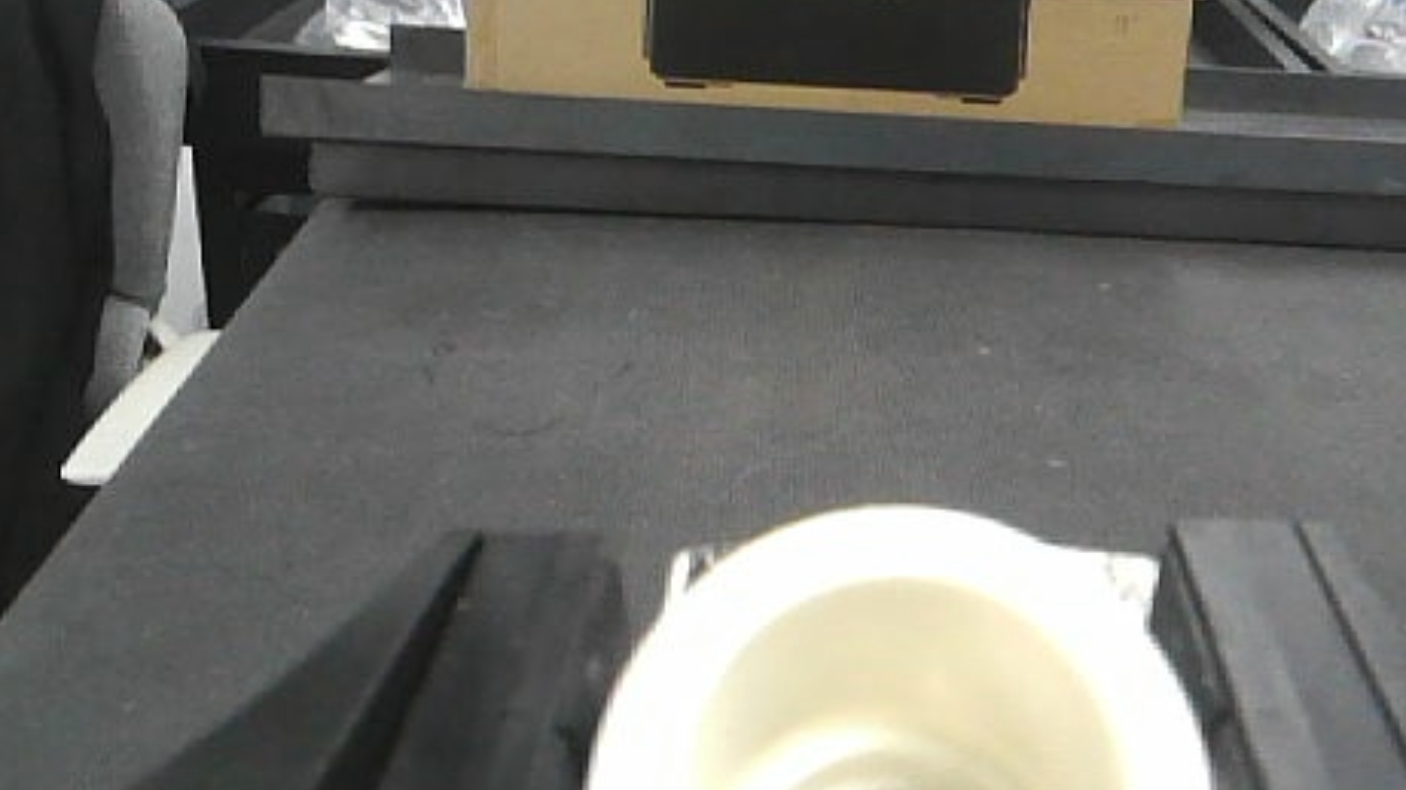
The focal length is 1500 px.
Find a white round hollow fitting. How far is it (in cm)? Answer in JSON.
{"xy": [901, 739], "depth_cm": 9.4}
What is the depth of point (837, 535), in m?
0.097
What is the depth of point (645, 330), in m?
0.815
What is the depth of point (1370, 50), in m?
1.565
